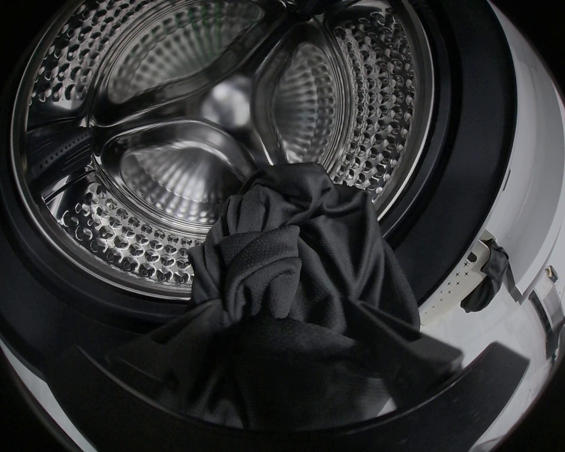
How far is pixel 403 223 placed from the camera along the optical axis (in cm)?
11.4

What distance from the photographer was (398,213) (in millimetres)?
119

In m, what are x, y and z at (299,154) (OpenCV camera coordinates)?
(0.037, -0.153, 0.309)

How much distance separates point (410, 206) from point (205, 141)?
302 millimetres

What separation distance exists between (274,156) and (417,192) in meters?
0.239

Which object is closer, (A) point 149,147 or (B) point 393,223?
(B) point 393,223

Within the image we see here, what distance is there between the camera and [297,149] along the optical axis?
302 millimetres

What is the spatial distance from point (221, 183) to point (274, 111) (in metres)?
0.163

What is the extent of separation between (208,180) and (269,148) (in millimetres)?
129

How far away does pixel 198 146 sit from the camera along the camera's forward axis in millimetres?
228

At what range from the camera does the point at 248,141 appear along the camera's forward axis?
246mm

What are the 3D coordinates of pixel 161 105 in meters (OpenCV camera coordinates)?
(-0.182, -0.181, 0.154)

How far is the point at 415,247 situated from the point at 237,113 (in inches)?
11.67

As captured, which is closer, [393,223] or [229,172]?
[393,223]

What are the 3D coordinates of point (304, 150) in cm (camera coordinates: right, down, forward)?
(4.7, -16.3, 31.1)

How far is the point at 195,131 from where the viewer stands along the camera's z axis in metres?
0.210

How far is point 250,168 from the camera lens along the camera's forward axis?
10.69 inches

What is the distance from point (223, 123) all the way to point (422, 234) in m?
0.302

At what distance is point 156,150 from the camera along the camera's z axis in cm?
19.8

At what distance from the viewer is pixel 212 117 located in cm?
20.5
